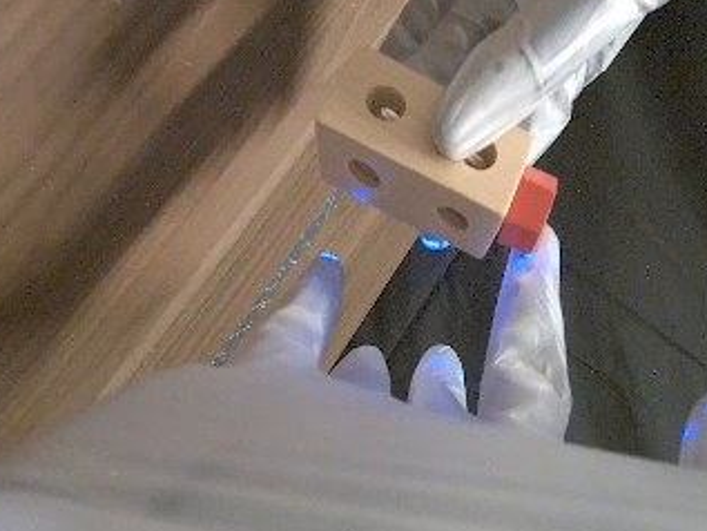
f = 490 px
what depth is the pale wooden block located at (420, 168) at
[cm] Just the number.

13.3

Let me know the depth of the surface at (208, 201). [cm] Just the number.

27.7

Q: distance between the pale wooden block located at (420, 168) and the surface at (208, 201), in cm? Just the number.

16.8

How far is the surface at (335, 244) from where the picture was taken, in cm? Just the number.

43.9

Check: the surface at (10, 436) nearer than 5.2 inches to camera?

no

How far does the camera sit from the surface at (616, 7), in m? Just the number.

0.144

